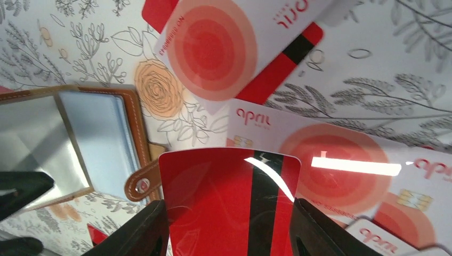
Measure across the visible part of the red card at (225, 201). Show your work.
Physical size ≈ 4.9 cm
Endpoints: (165, 201), (292, 201)
Size in pixels = 292 - 165 = 127 px
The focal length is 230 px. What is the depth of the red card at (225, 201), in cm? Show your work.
Depth = focal length * physical size / size in pixels = 230 * 4.9 / 127 = 8.9 cm
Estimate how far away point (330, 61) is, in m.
0.10
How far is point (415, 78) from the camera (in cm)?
8.9
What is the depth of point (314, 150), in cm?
11.7
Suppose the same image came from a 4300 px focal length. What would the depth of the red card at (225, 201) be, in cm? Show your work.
Depth = focal length * physical size / size in pixels = 4300 * 4.9 / 127 = 165.9 cm
